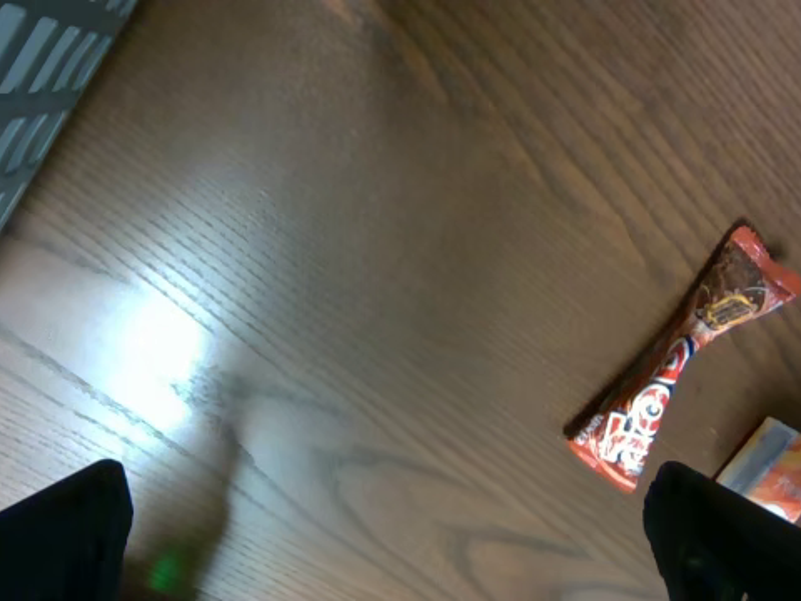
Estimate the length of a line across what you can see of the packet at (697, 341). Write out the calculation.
Physical span: about 17.0 cm
Edge pixels: (592, 466), (769, 257)
Span in the image = sqrt((769 - 592)^2 + (466 - 257)^2) = 274 px
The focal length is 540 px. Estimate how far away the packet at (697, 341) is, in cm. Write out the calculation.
Depth = focal length * physical span / span in the image = 540 * 17.0 / 274 = 33.5 cm
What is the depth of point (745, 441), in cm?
38.9
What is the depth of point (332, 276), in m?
0.312
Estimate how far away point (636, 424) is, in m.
0.332
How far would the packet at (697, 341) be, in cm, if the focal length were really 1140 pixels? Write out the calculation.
Depth = focal length * physical span / span in the image = 1140 * 17.0 / 274 = 70.7 cm
